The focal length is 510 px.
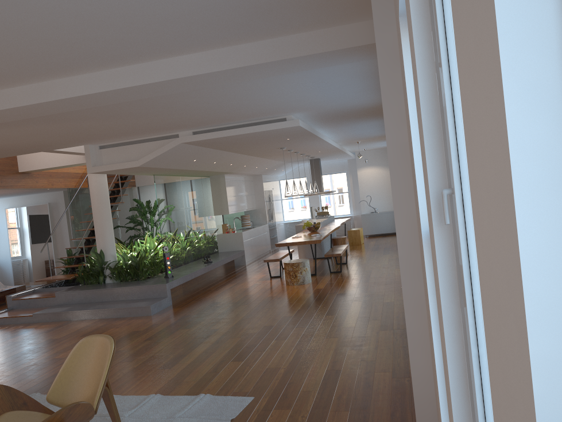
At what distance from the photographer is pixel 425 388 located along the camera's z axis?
3.03 metres

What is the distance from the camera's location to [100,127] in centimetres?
647

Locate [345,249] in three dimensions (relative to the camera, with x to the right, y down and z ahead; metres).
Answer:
(1.30, 0.78, 10.26)

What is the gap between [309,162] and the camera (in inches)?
620

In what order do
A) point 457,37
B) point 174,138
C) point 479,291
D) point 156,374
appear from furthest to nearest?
point 174,138 → point 156,374 → point 479,291 → point 457,37

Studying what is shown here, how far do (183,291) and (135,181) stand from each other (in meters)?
5.15

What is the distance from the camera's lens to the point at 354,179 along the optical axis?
1676cm

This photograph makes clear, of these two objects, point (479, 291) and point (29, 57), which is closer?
point (479, 291)

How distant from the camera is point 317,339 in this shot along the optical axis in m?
5.48

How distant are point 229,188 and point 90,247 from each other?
12.3ft

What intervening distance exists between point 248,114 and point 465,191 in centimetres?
574

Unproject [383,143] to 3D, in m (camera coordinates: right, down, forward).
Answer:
(2.81, -1.86, 14.01)

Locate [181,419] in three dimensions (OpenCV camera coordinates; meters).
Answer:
(-0.73, 1.53, 3.71)

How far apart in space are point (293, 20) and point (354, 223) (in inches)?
533

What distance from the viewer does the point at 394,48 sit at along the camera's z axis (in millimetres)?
2970

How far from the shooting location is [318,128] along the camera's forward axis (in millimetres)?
9122

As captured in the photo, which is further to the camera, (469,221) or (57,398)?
(57,398)

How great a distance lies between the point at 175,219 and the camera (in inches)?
411

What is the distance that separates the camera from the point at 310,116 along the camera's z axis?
7.59 metres

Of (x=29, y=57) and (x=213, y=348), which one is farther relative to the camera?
(x=213, y=348)

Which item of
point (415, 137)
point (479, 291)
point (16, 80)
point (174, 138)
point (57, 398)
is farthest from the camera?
point (174, 138)

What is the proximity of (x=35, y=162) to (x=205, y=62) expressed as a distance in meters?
6.61

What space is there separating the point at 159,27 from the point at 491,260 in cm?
337
